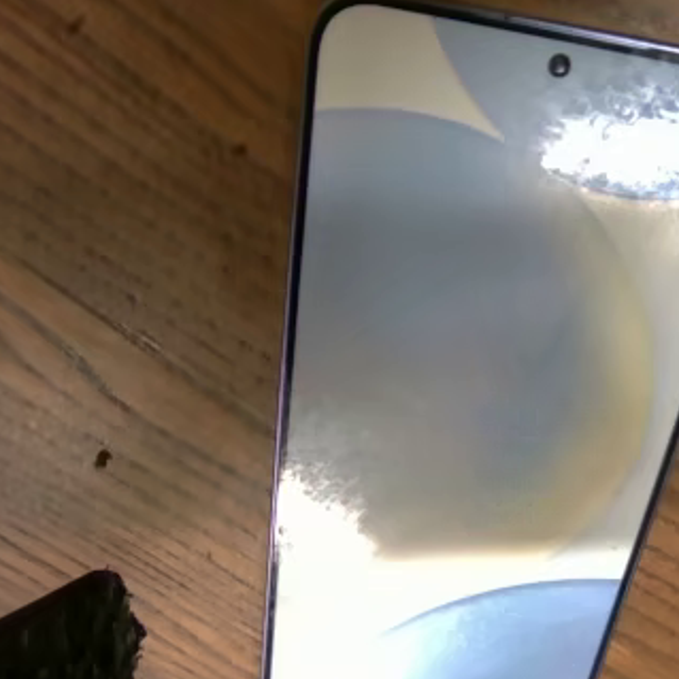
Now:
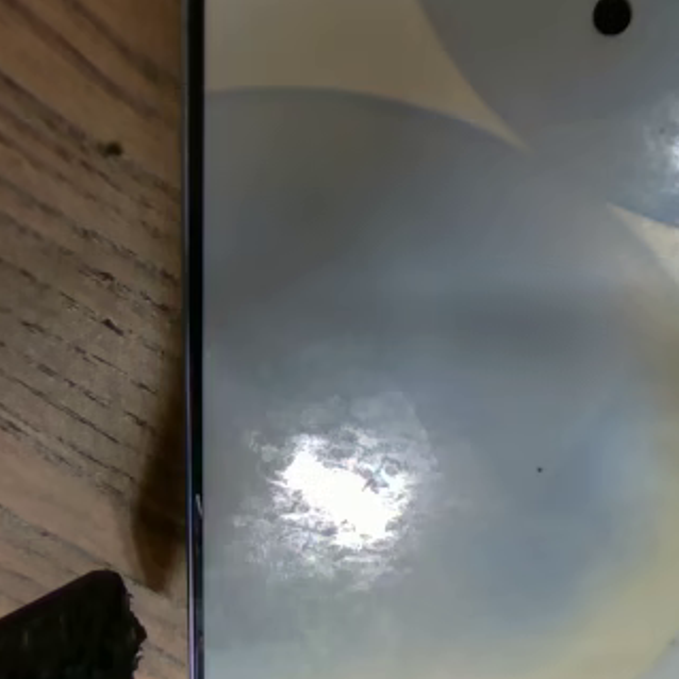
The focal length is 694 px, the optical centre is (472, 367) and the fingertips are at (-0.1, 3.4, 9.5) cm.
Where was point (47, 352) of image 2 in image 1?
[180, 290]
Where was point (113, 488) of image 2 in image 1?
[217, 394]
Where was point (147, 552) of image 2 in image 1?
[237, 445]
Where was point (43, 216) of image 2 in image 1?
[188, 195]
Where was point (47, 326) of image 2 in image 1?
[182, 272]
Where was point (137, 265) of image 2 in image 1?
[250, 228]
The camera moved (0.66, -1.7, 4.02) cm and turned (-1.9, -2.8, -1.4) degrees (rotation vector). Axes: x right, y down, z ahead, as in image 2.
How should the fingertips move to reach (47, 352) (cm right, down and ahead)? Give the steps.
Match in image 1: (180, 290)
Lens distortion: small
With the camera's turn undone = (180, 290) rotated by (1.9, 2.8, 1.4) degrees = (220, 262)
Shift in x = 220 - 47 = 173 px
Pixels from centre = 220 - 472 = -252 px
Depth = (focal length × move right - pixels from centre × move ahead) / shift = (694 × 0.66 - (-252) × 4.02) / 173 = (458.04 - (-1013.04)) / 173 = 1471.08 / 173 = 8.5 cm
Right of the camera = (x - centre x) × depth / focal length = (47 - 472) × 8.5 / 694 = -5.2 cm
Down from the camera = (y - centre y) × depth / focal length = (352 - 367) × 8.5 / 694 = -0.2 cm
From the fingertips = (right, down, depth) - fingertips = (-5.2, -0.2, 8.5) - (-0.1, 3.4, 9.5) = (-5.1, -3.6, -1.0) cm
Is that point where the fingertips would close? no
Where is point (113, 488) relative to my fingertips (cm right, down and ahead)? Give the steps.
Match in image 1: (217, 394)
Lens distortion: small
With the camera's turn undone = (217, 394) rotated by (1.9, 2.8, 1.4) degrees = (255, 365)
Shift in x = 255 - 113 = 142 px
Pixels from centre = 255 - 472 = -217 px
Depth = (focal length × move right - pixels from centre × move ahead) / shift = (694 × 0.66 - (-217) × 4.02) / 142 = (458.04 - (-872.34)) / 142 = 1330.38 / 142 = 9.4 cm
Right of the camera = (x - centre x) × depth / focal length = (113 - 472) × 9.4 / 694 = -4.9 cm
Down from the camera = (y - centre y) × depth / focal length = (488 - 367) × 9.4 / 694 = 1.6 cm
From the fingertips = (right, down, depth) - fingertips = (-4.9, 1.6, 9.4) - (-0.1, 3.4, 9.5) = (-4.8, -1.8, -0.1) cm
Is that point where the fingertips would close? maybe
